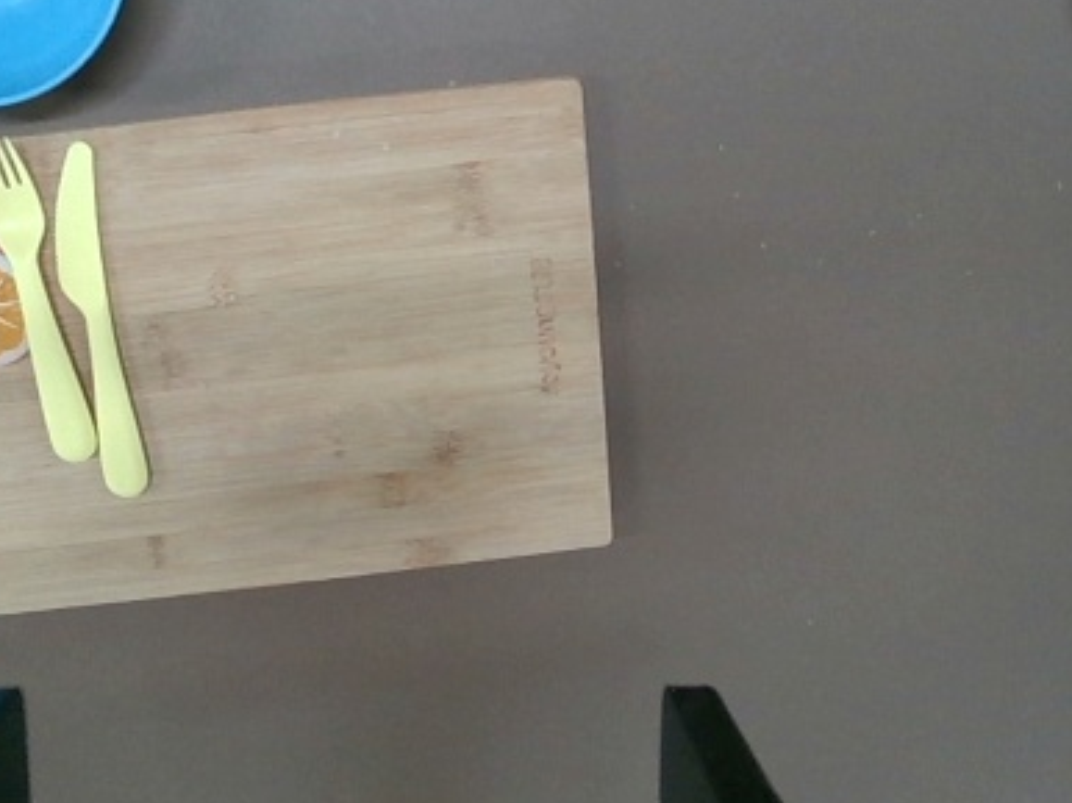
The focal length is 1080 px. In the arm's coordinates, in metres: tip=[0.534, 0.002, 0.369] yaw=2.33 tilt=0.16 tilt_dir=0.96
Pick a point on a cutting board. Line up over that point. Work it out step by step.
Cutting board: pixel (354, 284)
Going straight down, the gripper lands at: (366, 249)
Offset right in the image ≈ -0.006 m
Offset up in the image ≈ -0.018 m
Image right, in the arm's axes = (cos(yaw), sin(yaw)) = (cos(2.33), sin(2.33)) = (-0.688, 0.725)
Image up, in the arm's axes = (-sin(yaw), cos(yaw)) = (-0.725, -0.688)
Move = offset right × image right + offset up × image up = -0.006 × (-0.688, 0.725) + (-0.018) × (-0.725, -0.688) = (0.017, 0.008) m
Target = tip + move = (0.534, 0.002) + (0.017, 0.008) = (0.551, 0.010) m
Distance to move = √(0.017² + 0.008²) = 0.019 m
Lined up before moving (within 0.02 m)? 0.019 < 0.02, so yes
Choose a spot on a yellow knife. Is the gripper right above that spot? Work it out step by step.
Yellow knife: pixel (76, 215)
Going straight down, the gripper lands at: (366, 249)
Offset right in the image ≈ -0.134 m
Offset up in the image ≈ 0.020 m
Image right, in the arm's axes = (cos(yaw), sin(yaw)) = (cos(2.33), sin(2.33)) = (-0.688, 0.725)
Image up, in the arm's axes = (-sin(yaw), cos(yaw)) = (-0.725, -0.688)
Move = offset right × image right + offset up × image up = -0.134 × (-0.688, 0.725) + 0.020 × (-0.725, -0.688) = (0.078, -0.111) m
Target = tip + move = (0.534, 0.002) + (0.078, -0.111) = (0.612, -0.109) m
Distance to move = √(0.078² + (-0.111)²) = 0.136 m
Lined up (within 0.02 m)? 0.136 ≥ 0.02, so no
